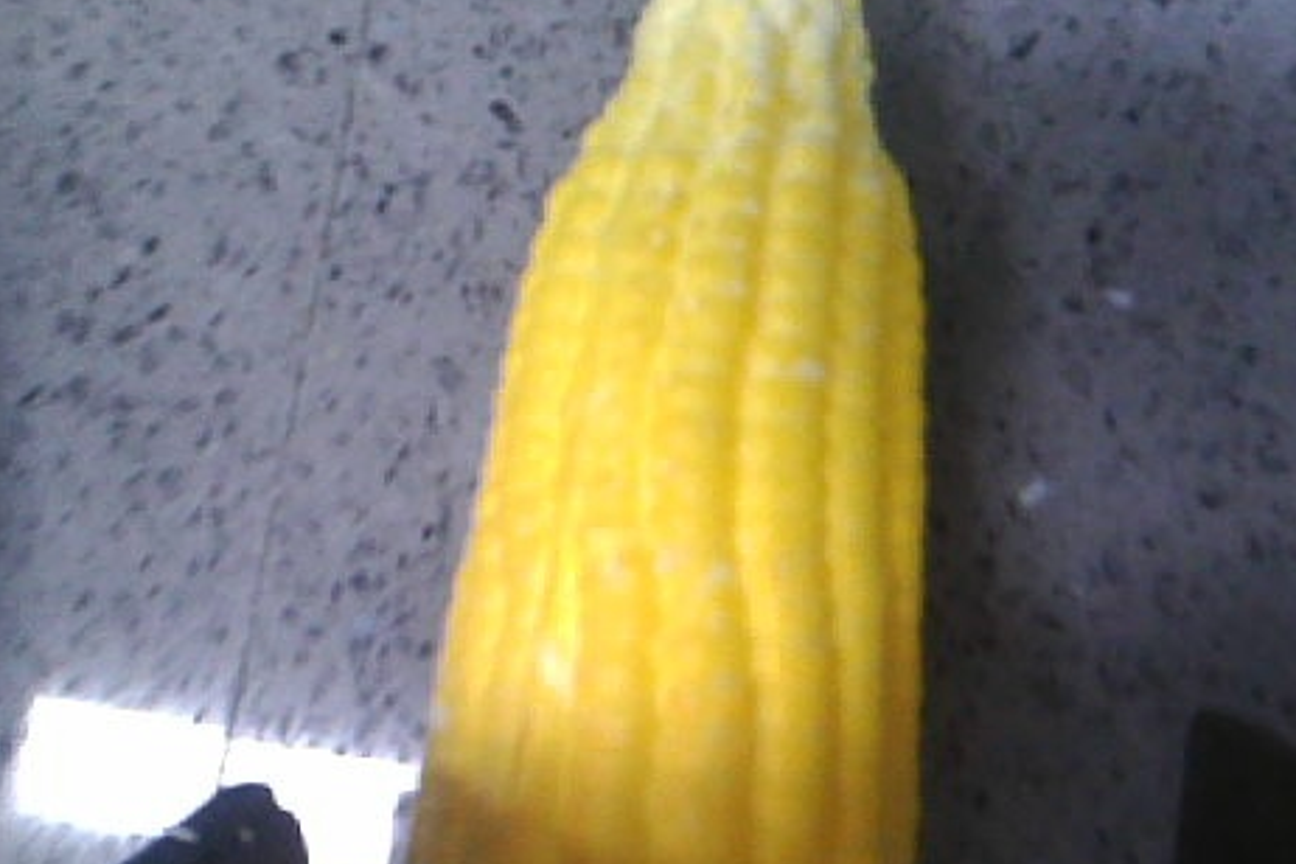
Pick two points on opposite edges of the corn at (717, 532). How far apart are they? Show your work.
True size: about 4.3 cm
Edge pixels: (474, 521), (920, 542)
Size in pixels = sqrt((920 - 474)^2 + (542 - 521)^2) = 446 px
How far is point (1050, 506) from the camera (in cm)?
16.3
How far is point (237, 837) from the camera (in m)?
0.102
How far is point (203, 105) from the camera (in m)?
0.170
